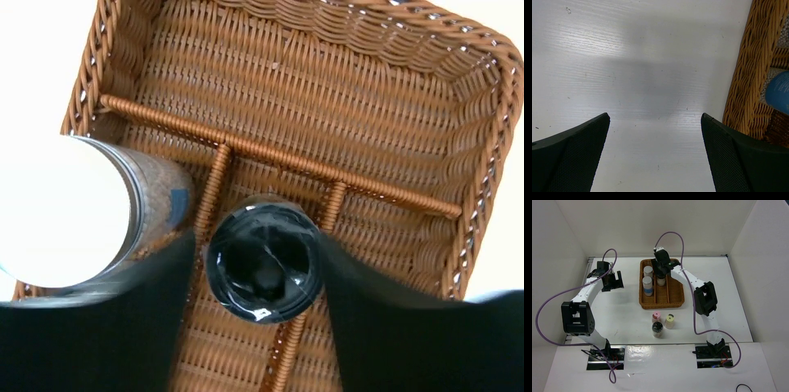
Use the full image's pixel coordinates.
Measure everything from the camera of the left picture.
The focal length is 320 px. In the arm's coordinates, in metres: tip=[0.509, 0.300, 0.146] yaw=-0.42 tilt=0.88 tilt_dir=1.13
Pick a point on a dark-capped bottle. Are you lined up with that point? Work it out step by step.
Dark-capped bottle: pixel (262, 262)
Going straight down, the gripper lands at: (256, 234)
Error right in the picture ≈ 0.002 m
Error up in the picture ≈ -0.012 m
Picture right, in the arm's axes = (cos(yaw), sin(yaw)) = (cos(-0.42), sin(-0.42)) = (0.913, -0.408)
Picture up, in the arm's axes = (-sin(yaw), cos(yaw)) = (0.408, 0.913)
Move = error right × picture right + error up × picture up = 0.002 × (0.913, -0.408) + (-0.012) × (0.408, 0.913) = (-0.003, -0.012) m
Target = tip + move = (0.509, 0.300) + (-0.003, -0.012) = (0.506, 0.288) m
Distance to move = √((-0.003)² + (-0.012)²) = 0.012 m
Lined up (within 0.02 m)? 0.012 < 0.02, so yes
